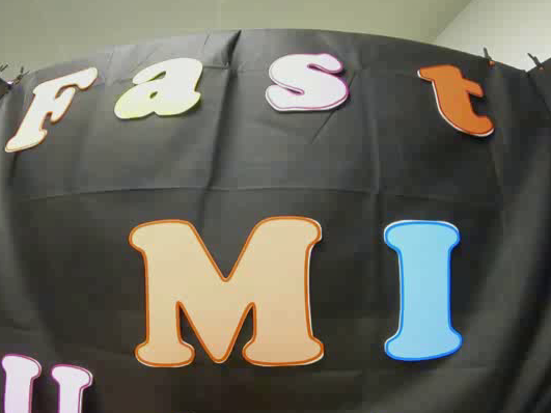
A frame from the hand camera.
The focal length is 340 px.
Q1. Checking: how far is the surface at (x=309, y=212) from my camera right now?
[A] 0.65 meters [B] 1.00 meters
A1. [A] 0.65 meters

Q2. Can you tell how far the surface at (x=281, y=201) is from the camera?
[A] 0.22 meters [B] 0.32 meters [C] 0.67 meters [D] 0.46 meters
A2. [C] 0.67 meters

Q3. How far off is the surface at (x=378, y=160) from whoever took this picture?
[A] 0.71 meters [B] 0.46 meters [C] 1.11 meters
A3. [A] 0.71 meters

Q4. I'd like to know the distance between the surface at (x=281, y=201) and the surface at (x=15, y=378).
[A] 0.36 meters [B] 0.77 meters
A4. [B] 0.77 meters

